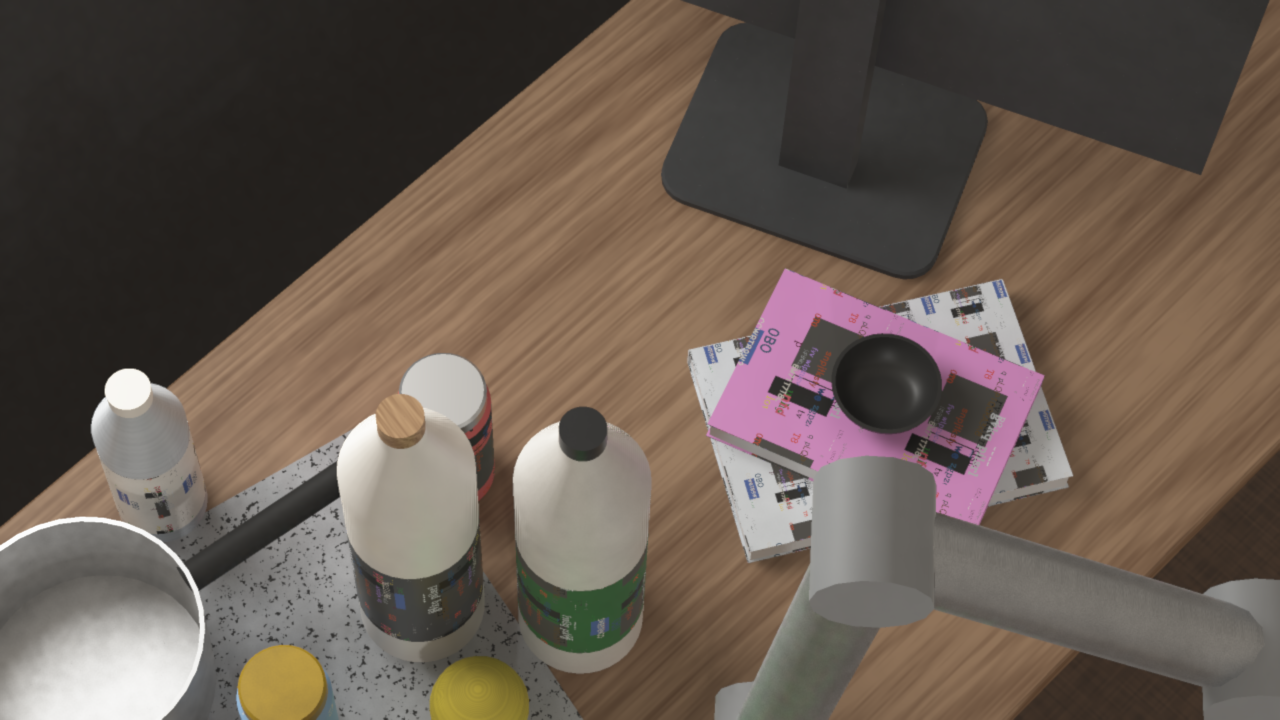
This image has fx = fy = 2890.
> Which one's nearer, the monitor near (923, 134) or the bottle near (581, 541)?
the bottle
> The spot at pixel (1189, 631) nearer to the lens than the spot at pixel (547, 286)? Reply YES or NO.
YES
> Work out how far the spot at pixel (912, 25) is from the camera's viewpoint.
7 feet
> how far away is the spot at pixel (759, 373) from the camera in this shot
7 feet
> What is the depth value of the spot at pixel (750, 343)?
7 feet
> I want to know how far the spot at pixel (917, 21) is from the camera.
7 feet
